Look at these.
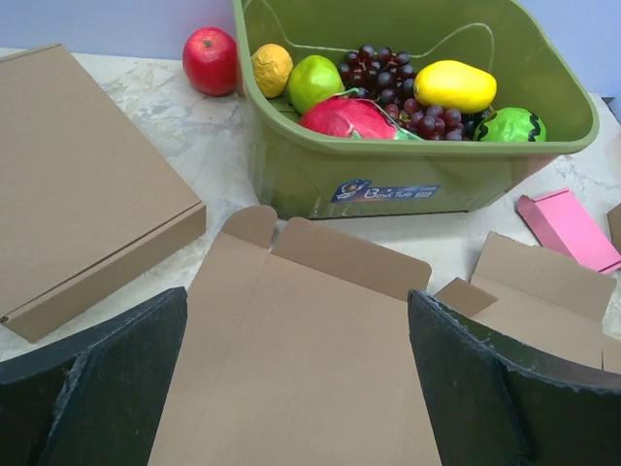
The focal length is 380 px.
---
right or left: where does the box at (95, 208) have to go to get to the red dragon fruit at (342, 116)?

Right

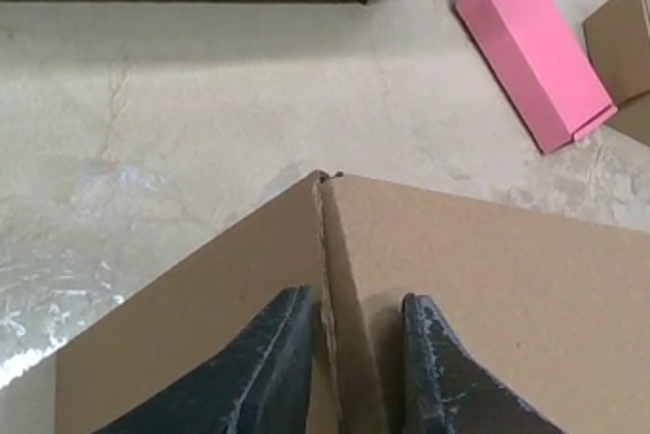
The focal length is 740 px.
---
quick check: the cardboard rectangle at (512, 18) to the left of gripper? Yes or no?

No

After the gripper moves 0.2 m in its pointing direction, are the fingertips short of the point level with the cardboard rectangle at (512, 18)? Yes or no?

Yes

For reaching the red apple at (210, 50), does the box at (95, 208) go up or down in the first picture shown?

Up

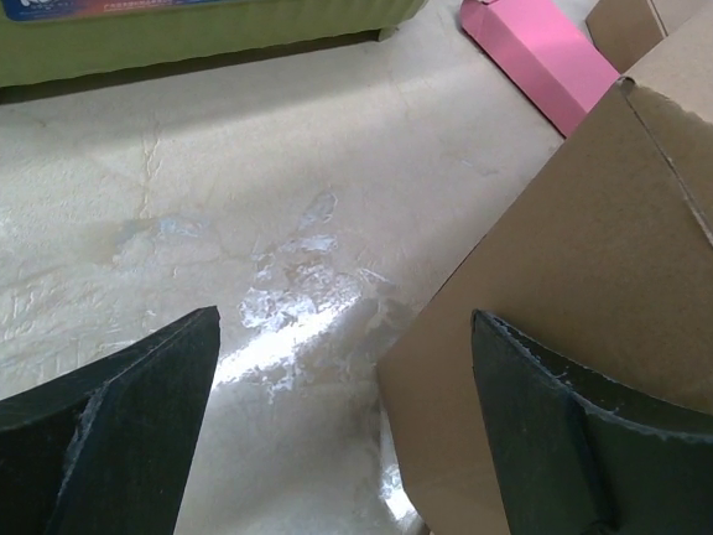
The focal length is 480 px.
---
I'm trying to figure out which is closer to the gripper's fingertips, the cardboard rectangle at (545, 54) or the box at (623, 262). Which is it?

The box

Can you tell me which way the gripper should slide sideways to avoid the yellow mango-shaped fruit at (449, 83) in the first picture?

Left

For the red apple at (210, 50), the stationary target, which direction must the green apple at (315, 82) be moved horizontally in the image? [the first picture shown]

Left

